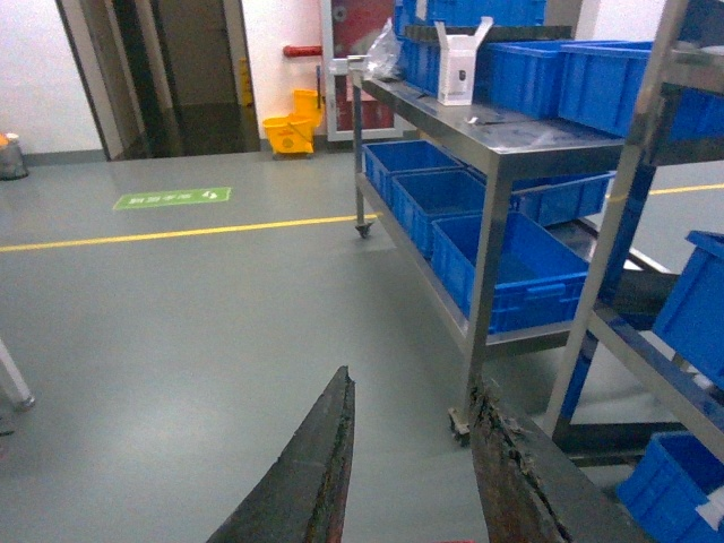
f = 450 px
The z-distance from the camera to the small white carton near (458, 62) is 135.5cm.
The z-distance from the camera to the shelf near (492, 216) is 95.3cm.
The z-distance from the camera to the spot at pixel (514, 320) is 118.2cm.
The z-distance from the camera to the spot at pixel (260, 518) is 6.3cm.
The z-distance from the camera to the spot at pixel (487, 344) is 115.1cm.
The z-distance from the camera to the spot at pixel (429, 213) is 191.1cm.
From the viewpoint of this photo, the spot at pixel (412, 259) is 157.3cm away.
